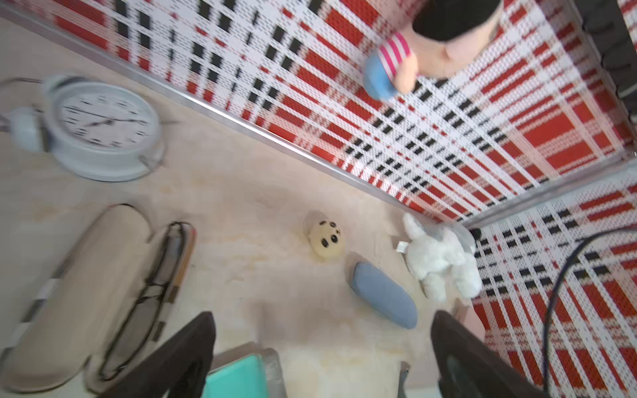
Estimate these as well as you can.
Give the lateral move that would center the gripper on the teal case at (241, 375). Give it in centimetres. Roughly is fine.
9cm to the left
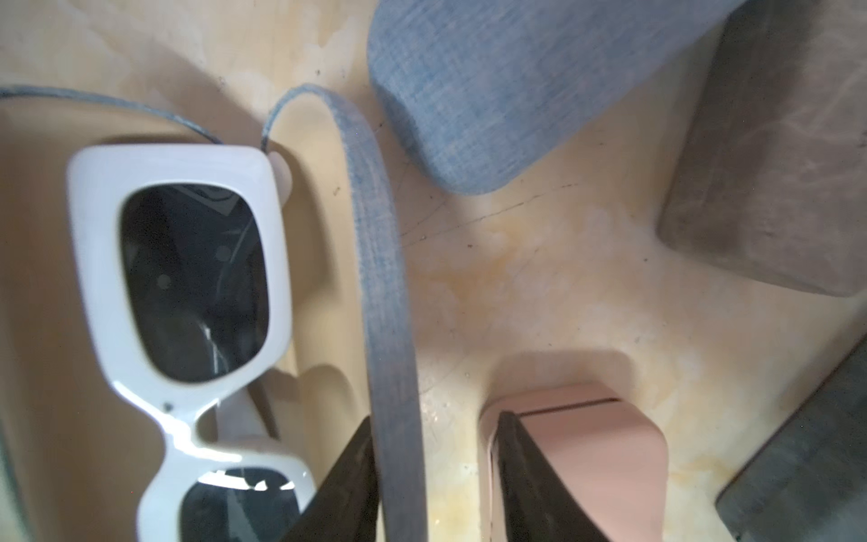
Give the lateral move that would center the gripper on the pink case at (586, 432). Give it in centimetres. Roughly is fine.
6cm to the right
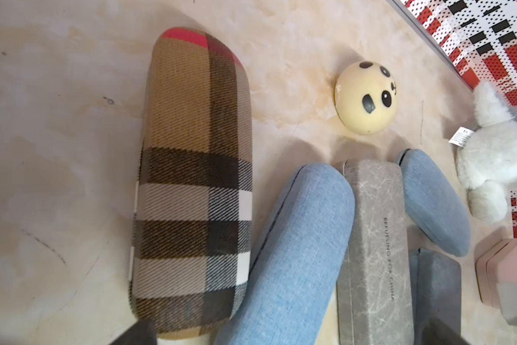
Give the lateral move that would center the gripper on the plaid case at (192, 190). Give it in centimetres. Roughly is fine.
5cm to the left
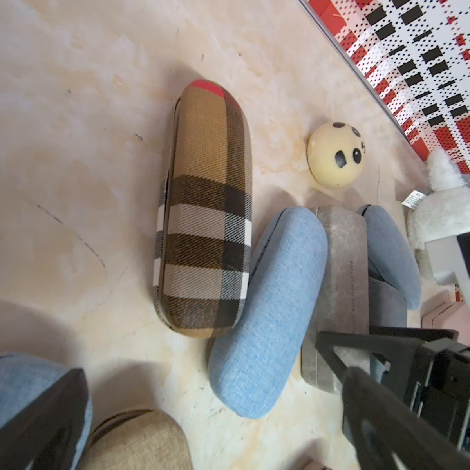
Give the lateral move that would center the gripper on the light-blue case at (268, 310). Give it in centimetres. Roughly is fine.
4cm to the right
